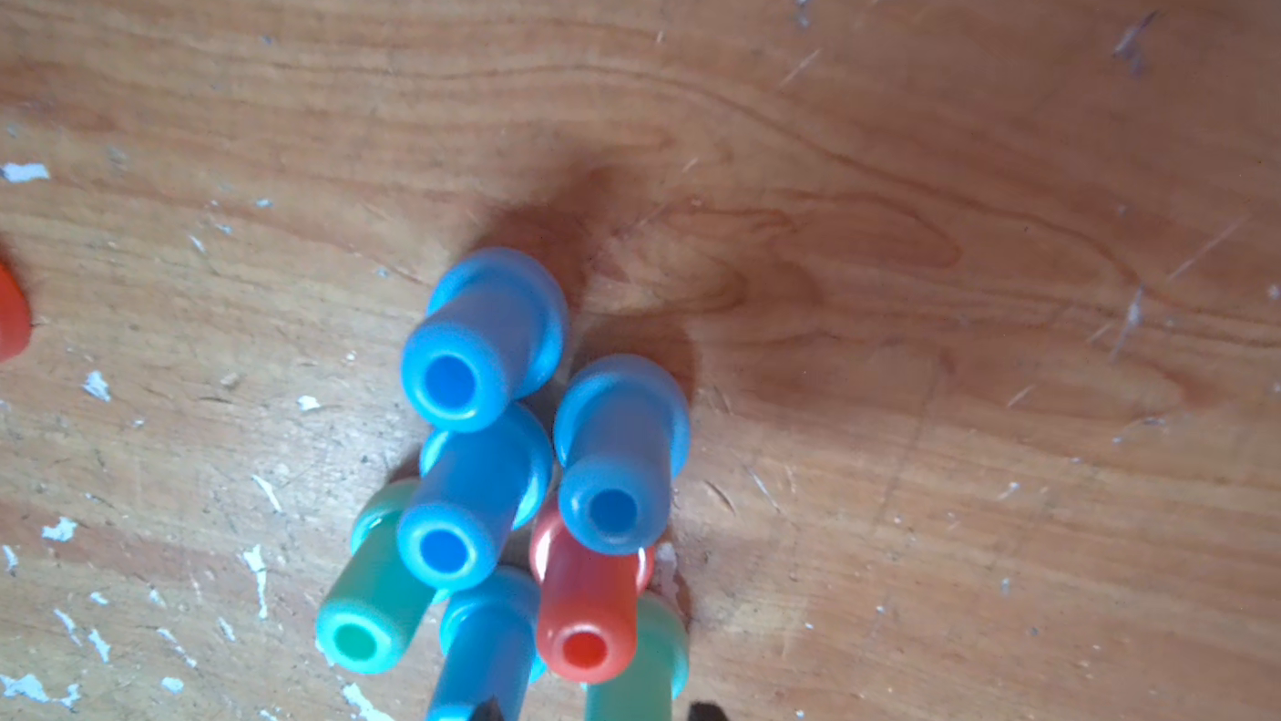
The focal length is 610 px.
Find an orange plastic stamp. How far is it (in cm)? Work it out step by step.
Pixel: (589, 637)
Edges: (539, 583), (636, 603)
Span in the image = √((636 - 539)² + (603 - 583)²) = 99 px
Actual span ≈ 1.8 cm
Depth = focal length · actual span / span in the image = 610 · 1.8 / 99 = 11.1 cm
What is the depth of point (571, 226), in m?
0.116
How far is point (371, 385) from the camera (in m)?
0.132
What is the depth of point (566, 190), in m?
0.114
